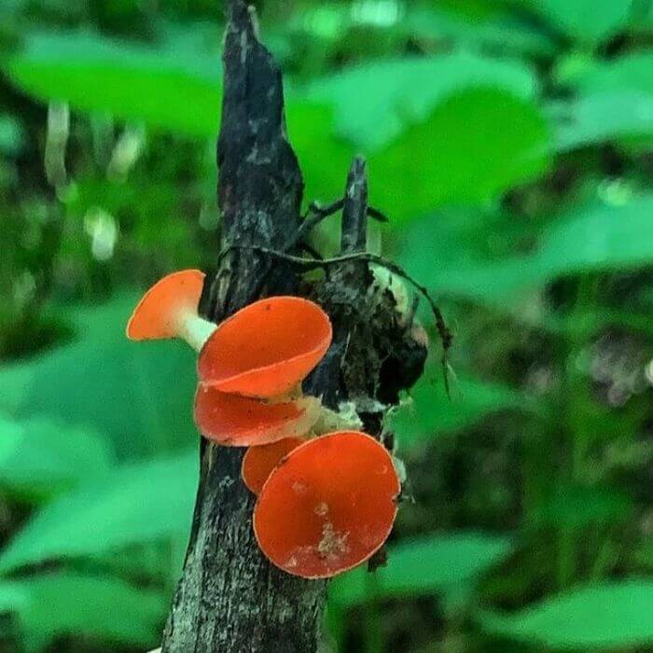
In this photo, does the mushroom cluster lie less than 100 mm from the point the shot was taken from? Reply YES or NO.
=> NO
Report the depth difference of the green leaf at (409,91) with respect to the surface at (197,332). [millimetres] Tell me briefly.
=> Depth difference is 263 mm.
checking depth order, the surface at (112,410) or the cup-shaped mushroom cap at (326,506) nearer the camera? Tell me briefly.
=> The cup-shaped mushroom cap at (326,506).
